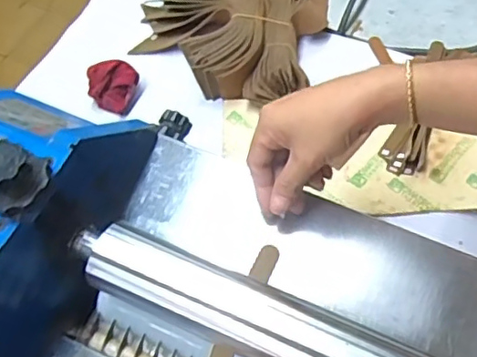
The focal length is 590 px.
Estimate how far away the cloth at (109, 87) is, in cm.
69.1
